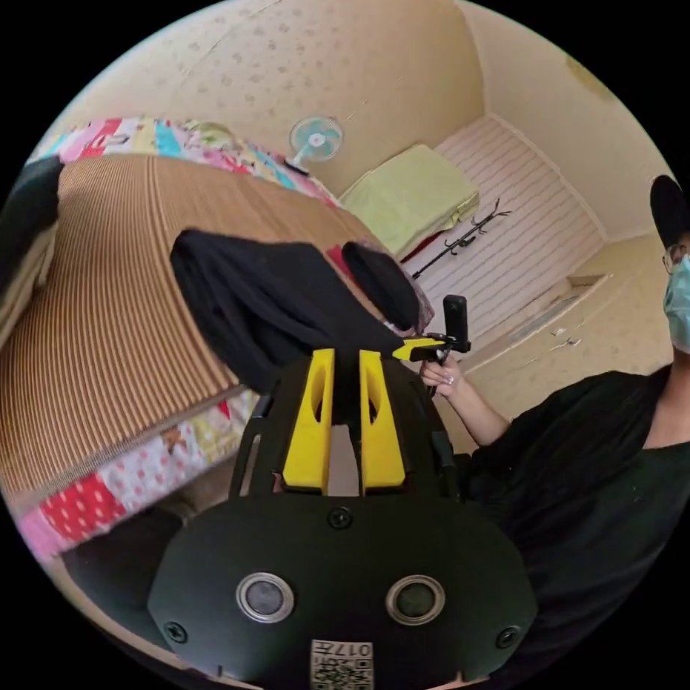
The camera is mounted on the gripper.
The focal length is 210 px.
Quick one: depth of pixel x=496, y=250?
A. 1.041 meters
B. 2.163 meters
B.
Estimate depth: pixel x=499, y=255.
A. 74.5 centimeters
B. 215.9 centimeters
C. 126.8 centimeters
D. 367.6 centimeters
B.
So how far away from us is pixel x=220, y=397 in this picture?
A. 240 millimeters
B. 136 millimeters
A.
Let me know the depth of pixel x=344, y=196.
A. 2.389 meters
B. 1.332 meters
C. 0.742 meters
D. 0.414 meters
A.
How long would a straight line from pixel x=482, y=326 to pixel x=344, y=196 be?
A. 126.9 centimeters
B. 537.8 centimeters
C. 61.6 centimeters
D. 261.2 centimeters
D.
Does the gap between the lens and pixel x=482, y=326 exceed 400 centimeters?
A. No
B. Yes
A.
